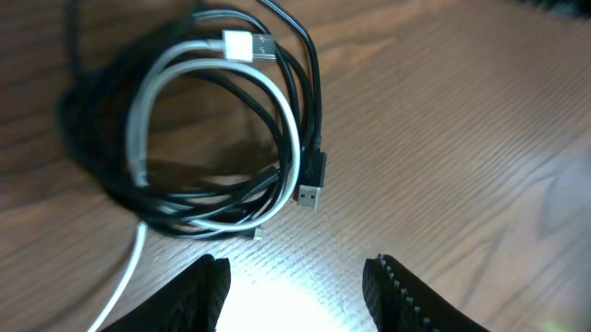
<question>Looking at this photo, what's the depth of the plug seen at (312, 167)? Round it.</question>
<answer>approximately 17 cm</answer>
<question>If I wanted my jaws lined up with the plug seen at (312, 167), how far would I slide sideways? Round it.</question>
<answer>1 cm right</answer>
